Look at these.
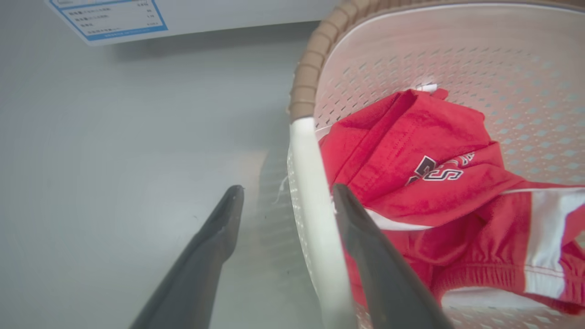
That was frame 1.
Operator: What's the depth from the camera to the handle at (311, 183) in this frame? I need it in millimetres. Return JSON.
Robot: {"result_mm": 78}
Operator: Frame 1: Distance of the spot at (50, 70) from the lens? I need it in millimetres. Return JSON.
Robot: {"result_mm": 203}
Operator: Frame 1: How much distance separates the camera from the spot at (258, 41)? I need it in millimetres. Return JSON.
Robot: {"result_mm": 247}
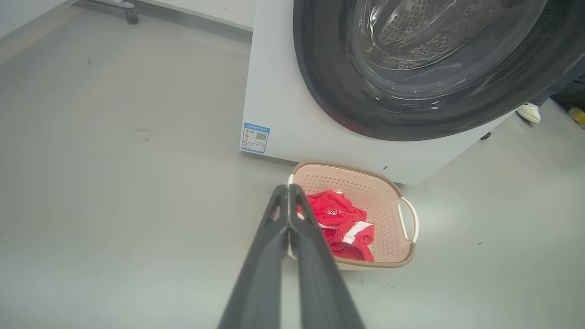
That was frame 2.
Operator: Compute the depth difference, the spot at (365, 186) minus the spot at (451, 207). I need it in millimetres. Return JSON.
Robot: {"result_mm": -179}
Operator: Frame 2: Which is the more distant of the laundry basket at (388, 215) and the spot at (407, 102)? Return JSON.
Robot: {"result": "laundry basket at (388, 215)"}
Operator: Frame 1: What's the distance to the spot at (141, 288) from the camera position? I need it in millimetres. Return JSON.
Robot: {"result_mm": 221}
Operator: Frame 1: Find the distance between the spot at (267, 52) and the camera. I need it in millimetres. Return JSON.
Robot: {"result_mm": 249}
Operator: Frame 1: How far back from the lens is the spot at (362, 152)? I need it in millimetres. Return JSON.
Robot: {"result_mm": 203}
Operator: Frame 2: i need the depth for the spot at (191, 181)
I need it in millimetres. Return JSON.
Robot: {"result_mm": 605}
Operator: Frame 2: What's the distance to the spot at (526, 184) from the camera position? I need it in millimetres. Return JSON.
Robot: {"result_mm": 1045}
